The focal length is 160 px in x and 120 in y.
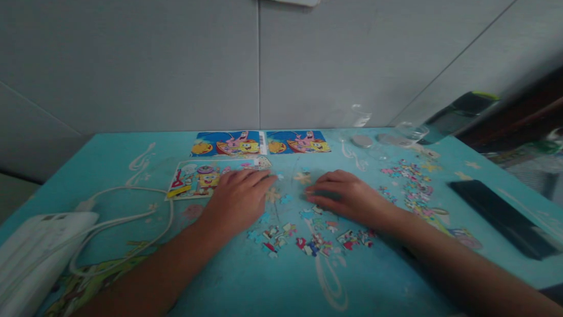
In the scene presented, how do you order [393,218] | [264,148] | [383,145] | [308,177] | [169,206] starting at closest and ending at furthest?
[393,218], [169,206], [308,177], [264,148], [383,145]

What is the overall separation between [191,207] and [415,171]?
48.0 centimetres

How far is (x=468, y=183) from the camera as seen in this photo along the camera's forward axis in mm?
361

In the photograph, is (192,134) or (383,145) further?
(383,145)

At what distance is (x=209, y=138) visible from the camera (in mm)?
380

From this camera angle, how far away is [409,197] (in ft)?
1.058

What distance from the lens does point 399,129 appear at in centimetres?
31.8

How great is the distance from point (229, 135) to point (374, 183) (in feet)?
1.180

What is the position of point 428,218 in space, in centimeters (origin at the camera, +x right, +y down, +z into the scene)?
(26.6, 14.4, 29.7)

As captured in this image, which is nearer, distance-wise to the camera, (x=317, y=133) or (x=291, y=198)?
(x=291, y=198)

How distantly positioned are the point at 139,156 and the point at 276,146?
287 millimetres

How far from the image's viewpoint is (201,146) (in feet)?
1.185

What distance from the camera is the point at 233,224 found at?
21.8 centimetres

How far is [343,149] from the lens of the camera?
401mm

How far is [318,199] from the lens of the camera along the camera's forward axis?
27.3 cm

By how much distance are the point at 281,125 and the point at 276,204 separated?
260 millimetres

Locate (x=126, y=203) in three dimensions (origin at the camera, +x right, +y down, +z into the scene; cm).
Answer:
(-25.2, 9.6, 26.7)

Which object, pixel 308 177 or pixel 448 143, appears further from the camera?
pixel 448 143

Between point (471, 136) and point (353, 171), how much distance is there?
0.611m

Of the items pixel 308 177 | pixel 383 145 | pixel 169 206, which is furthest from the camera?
pixel 383 145

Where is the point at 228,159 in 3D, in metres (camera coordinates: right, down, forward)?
(-0.113, 0.003, 0.342)

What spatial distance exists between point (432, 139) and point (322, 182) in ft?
1.335

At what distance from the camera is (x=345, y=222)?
27.6cm
